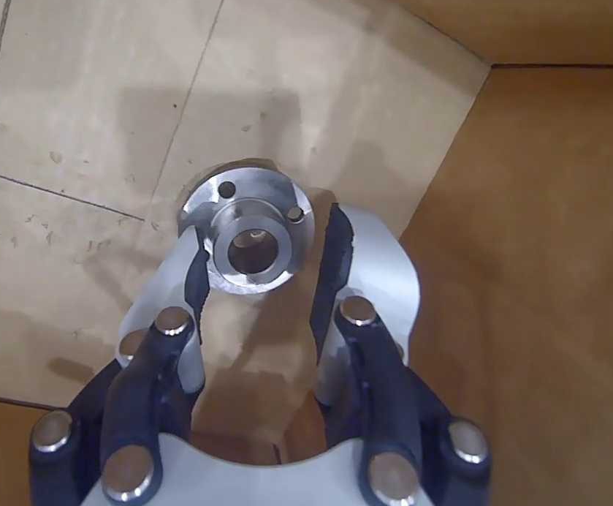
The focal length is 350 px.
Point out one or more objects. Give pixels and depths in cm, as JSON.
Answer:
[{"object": "box", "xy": [581, 229], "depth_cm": 10.4}, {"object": "flange", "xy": [253, 238], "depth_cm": 14.6}]

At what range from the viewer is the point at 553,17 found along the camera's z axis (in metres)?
0.089

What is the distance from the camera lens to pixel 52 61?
101mm

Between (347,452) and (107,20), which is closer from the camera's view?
(347,452)

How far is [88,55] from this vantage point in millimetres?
104

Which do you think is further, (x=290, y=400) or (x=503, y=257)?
(x=290, y=400)

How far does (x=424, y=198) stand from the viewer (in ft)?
0.540

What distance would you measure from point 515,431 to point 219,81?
14.6cm

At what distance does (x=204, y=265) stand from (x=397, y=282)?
60 mm

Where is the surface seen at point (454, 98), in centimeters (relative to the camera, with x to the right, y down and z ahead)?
(6.2, -6.5, 14.8)

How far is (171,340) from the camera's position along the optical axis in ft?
0.266

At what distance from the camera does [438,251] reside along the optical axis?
15.0 centimetres

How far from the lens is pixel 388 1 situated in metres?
0.121

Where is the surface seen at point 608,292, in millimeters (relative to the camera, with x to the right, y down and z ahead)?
(79, 10, 95)

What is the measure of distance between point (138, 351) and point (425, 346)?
0.355 feet

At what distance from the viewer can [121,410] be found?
6.6 centimetres

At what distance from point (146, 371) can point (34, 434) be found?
0.078 ft

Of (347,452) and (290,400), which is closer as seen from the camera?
(347,452)
